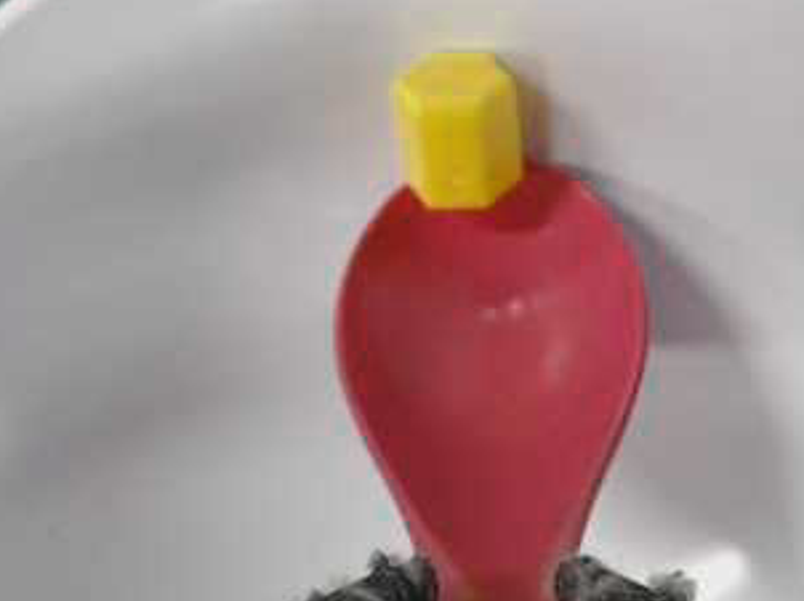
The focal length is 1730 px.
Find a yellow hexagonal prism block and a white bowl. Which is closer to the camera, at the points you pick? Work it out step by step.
Yellow hexagonal prism block: at (459, 107), depth ≈ 19.2 cm
White bowl: at (49, 448), depth ≈ 22.6 cm
Compare the depths: 19.2 < 22.6
Closer to the camera: yellow hexagonal prism block
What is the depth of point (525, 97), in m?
0.210
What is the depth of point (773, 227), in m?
0.212
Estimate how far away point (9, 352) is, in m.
0.218
